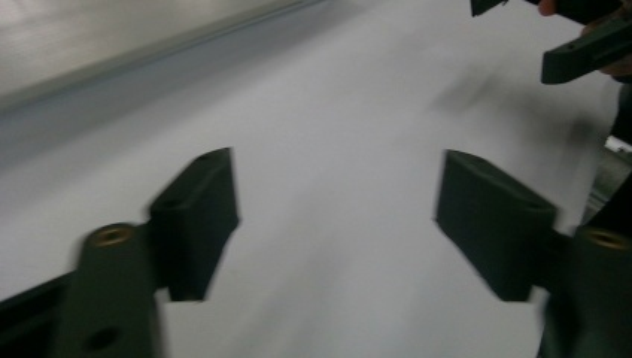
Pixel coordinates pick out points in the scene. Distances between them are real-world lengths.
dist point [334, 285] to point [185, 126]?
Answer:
approx. 0.140 meters
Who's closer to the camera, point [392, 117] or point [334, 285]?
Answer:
point [334, 285]
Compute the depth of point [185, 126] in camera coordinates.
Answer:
approx. 0.214 meters
